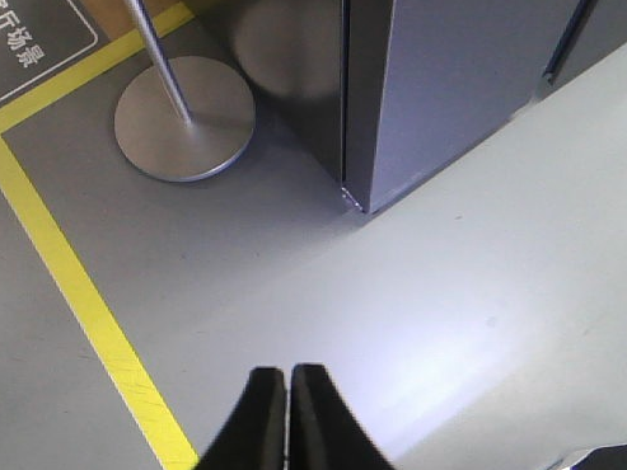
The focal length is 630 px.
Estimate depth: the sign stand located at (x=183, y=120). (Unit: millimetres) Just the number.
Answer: 1168
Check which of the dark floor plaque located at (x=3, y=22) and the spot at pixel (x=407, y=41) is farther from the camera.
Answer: dark floor plaque located at (x=3, y=22)
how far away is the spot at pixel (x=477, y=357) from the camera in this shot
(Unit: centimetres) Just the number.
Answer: 103.7
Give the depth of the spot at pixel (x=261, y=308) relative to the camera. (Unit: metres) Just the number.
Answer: 1.072
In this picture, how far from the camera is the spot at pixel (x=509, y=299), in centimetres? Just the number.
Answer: 106.6
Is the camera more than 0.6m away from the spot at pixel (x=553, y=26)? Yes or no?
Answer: Yes
